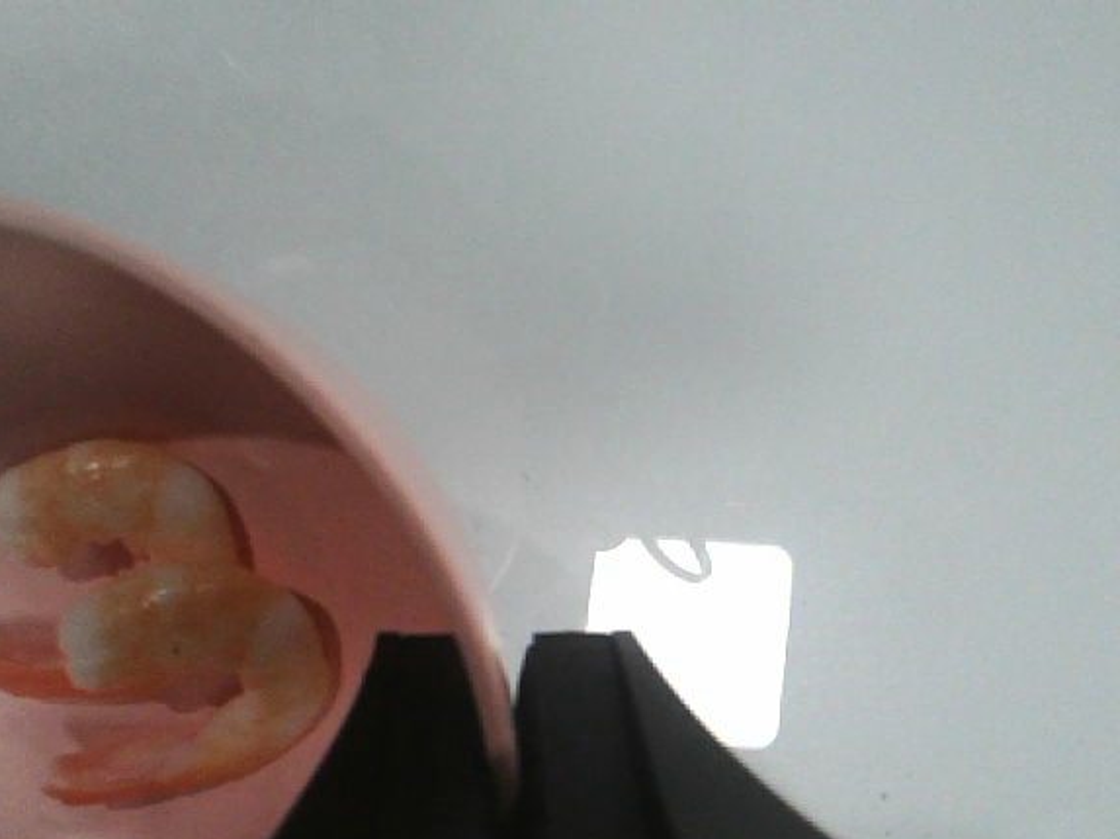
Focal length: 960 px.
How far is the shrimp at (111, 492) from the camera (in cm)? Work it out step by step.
True span ≈ 1.7 cm
Edges: (110, 440), (112, 542)
Span in pixels = sqrt((112 - 110)^2 + (542 - 440)^2) = 102 px
Depth = focal length * true span / span in pixels = 960 * 1.7 / 102 = 16.0 cm
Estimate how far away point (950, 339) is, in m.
0.208
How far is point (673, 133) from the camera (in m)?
0.203
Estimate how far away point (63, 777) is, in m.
0.161
